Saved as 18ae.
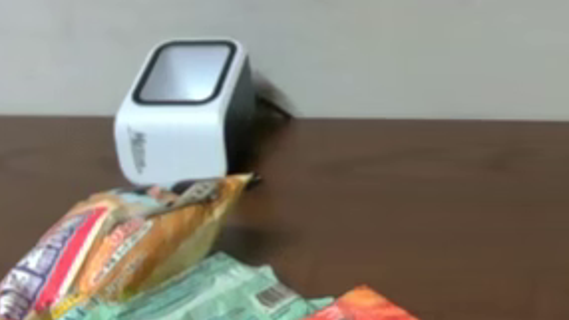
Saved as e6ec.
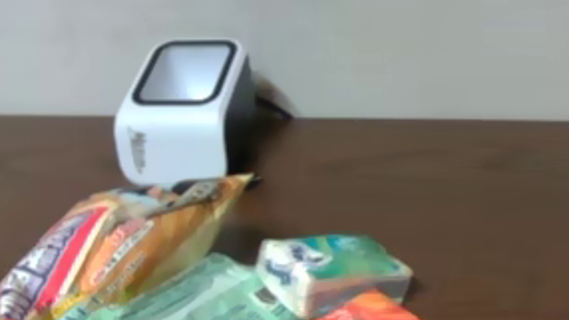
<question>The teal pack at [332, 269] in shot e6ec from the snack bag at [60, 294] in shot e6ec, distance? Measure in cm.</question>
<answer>approximately 13.2 centimeters</answer>
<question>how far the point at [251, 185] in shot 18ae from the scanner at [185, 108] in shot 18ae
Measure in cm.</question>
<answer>approximately 7.6 centimeters</answer>
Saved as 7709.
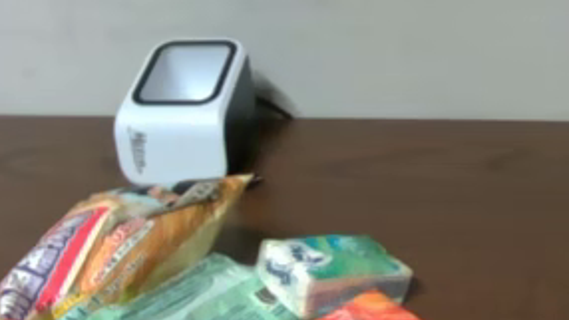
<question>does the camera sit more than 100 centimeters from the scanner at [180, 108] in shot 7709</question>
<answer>no</answer>
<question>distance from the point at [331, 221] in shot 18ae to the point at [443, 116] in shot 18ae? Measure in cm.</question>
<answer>approximately 20.3 centimeters</answer>
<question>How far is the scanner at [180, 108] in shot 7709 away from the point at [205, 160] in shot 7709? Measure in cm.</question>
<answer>approximately 4.3 centimeters</answer>
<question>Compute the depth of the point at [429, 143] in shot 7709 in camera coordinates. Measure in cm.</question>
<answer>approximately 55.3 centimeters</answer>
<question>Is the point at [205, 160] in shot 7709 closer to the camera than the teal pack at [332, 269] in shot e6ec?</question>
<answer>no</answer>
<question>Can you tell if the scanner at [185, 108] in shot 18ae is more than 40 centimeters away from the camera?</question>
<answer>yes</answer>
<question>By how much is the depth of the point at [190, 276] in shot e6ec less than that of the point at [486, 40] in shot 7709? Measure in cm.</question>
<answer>20.9 centimeters</answer>
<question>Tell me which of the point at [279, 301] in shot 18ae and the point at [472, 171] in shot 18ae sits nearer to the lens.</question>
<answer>the point at [279, 301] in shot 18ae</answer>
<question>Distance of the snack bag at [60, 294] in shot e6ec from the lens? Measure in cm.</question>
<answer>approximately 33.1 centimeters</answer>
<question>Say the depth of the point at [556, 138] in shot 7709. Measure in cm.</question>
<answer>approximately 53.4 centimeters</answer>
